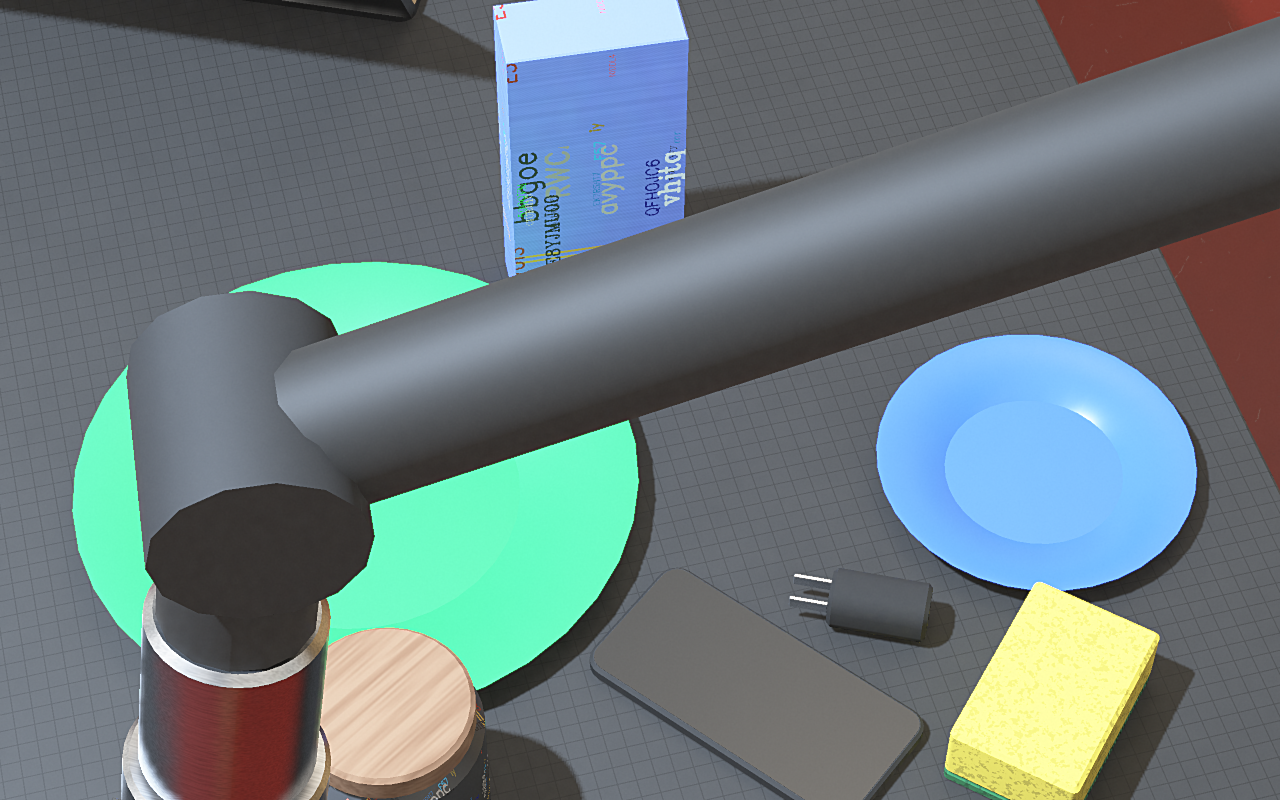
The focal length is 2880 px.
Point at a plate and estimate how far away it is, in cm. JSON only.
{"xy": [1036, 462], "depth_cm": 139.9}
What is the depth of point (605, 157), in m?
1.376
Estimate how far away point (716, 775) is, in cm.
129.5
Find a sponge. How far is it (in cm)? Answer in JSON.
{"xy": [1051, 701], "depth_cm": 127.6}
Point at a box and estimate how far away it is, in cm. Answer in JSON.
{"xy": [588, 123], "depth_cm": 135.5}
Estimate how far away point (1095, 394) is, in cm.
141.7
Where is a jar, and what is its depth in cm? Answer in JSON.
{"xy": [402, 720], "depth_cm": 119.6}
